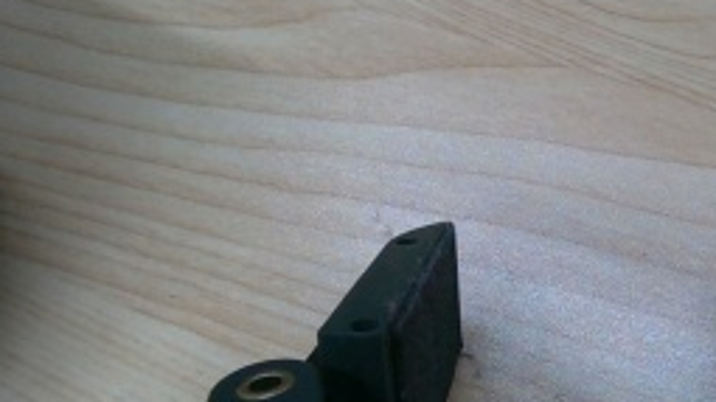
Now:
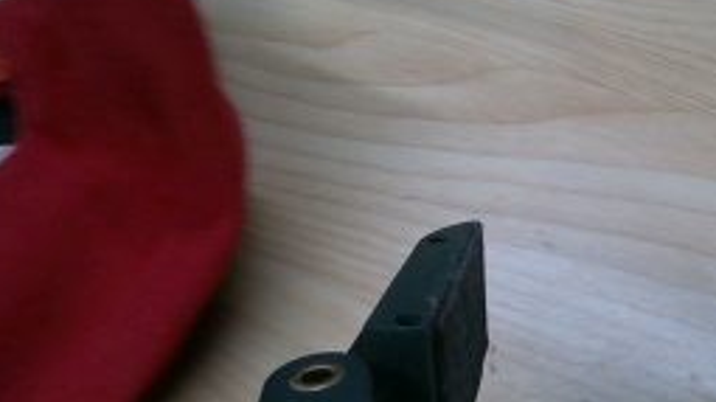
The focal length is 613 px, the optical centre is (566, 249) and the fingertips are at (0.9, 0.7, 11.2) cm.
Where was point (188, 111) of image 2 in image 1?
out of view
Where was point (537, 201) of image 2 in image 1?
[376, 176]
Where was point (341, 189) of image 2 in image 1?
[118, 161]
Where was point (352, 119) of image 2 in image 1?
[140, 69]
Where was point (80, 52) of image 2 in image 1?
out of view
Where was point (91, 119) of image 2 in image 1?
out of view
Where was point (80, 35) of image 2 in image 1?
out of view
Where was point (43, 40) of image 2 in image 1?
out of view
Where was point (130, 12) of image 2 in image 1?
out of view
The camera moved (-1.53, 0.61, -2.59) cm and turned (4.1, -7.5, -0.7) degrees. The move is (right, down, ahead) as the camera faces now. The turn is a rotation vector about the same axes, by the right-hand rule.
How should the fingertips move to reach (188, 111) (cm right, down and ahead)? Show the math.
Match in image 1: out of view, so can't triangulate
Depth ≈ 15.9 cm
Right of the camera = (x − centre x) × depth ÷ focal length = (188 − 566) × 15.9 ÷ 613 = -9.8 cm
Down from the camera = (y − centre y) × depth ÷ focal length = (111 − 249) × 15.9 ÷ 613 = -3.6 cm
From the fingertips = (right, down, depth) − fingertips = (-9.8, -3.6, 15.9) − (0.9, 0.7, 11.2) = (-10.7, -4.3, 4.7) cm
Would closing now pinch that exact spot? no
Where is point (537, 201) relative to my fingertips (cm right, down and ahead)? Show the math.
Match in image 1: (376, 176)
Lens distortion: small
Corrected for the turn = (376, 176) rotated by (-4.1, 7.5, 0.7) degrees = (462, 220)
Shift in x = 462 − 537 = -75 px
Pixels from centre = 462 − 566 = -104 px
Depth = (focal length × move right − pixels from centre × move ahead) ÷ shift = (613 × (-1.53) − (-104) × (-2.59)) ÷ (-75) = (-937.89 − 269.36) ÷ (-75) = -1207.25 ÷ (-75) = 16.1 cm
Right of the camera = (x − centre x) × depth ÷ focal length = (537 − 566) × 16.1 ÷ 613 = -0.8 cm
Down from the camera = (y − centre y) × depth ÷ focal length = (201 − 249) × 16.1 ÷ 613 = -1.3 cm
From the fingertips = (right, down, depth) − fingertips = (-0.8, -1.3, 16.1) − (0.9, 0.7, 11.2) = (-1.7, -2.0, 4.9) cm
Would closing now pinch that exact spot? no
